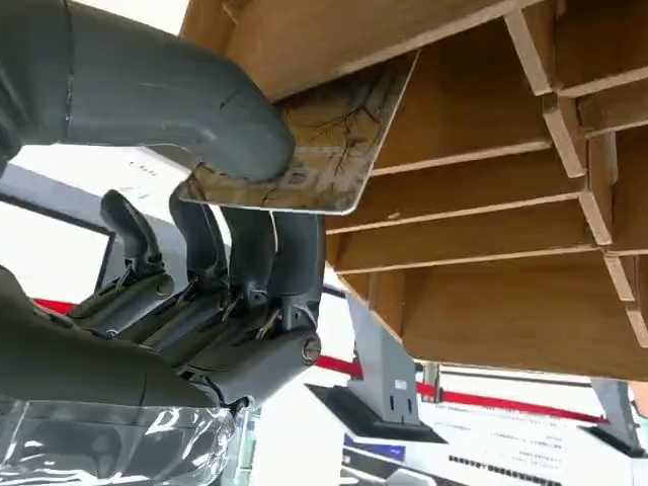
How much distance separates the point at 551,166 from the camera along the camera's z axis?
0.13m

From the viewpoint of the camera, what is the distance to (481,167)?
0.468 ft

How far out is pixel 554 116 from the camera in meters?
0.11

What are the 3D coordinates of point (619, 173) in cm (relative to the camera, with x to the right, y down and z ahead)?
(8.8, -2.1, 13.9)

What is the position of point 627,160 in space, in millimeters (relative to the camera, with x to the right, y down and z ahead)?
(91, -25, 139)

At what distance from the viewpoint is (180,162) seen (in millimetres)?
315

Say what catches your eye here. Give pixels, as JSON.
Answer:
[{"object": "card", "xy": [322, 142]}]

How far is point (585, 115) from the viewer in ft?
0.39

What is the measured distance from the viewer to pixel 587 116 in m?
0.12

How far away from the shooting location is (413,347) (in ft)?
0.71

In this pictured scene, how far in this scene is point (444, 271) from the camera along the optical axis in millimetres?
226
